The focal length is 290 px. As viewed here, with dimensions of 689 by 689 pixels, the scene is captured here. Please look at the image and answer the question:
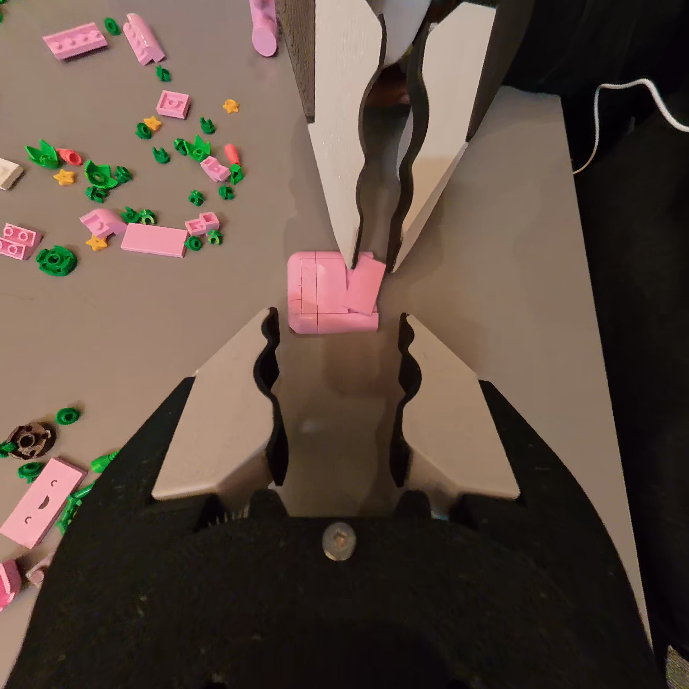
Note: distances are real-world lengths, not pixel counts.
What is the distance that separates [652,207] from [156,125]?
0.974 feet

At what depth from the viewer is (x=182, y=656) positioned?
0.127ft

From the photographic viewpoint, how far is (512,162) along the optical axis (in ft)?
0.659

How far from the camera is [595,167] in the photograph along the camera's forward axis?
19.8 centimetres

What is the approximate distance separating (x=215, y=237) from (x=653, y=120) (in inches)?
10.84

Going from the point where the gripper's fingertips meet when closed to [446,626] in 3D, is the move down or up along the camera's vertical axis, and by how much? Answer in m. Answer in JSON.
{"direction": "down", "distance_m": 0.055}

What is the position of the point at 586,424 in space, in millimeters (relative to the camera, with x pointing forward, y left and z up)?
(158, -132, -44)

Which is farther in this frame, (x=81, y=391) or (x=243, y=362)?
(x=81, y=391)

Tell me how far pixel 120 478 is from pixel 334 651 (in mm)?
55

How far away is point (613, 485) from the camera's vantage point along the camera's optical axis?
5.91 inches

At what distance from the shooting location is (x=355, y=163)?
0.406 ft

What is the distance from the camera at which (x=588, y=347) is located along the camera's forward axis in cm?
17.0

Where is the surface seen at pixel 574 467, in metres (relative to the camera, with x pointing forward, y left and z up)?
(0.151, -0.120, -0.064)

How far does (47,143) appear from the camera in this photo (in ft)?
0.563

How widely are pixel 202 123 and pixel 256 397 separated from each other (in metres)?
0.189

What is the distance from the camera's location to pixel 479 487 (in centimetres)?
6.3

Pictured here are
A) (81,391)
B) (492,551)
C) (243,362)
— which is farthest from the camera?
(81,391)

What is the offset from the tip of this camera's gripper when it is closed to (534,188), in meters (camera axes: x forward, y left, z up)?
(0.044, -0.129, 0.092)

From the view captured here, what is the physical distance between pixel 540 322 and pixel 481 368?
48 mm

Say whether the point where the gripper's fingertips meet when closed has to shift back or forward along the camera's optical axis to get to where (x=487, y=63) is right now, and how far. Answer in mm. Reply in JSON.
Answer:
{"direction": "back", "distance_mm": 39}

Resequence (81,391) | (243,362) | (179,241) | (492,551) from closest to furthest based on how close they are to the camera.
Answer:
(492,551)
(243,362)
(81,391)
(179,241)

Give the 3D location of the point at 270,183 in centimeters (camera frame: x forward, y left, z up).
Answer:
(17.9, 4.6, 10.0)

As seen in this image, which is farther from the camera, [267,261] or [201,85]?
[201,85]

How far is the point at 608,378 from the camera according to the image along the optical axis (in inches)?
6.58

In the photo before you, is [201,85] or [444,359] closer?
[444,359]

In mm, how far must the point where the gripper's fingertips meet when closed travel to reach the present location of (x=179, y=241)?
101

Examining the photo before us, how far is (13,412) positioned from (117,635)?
154 mm
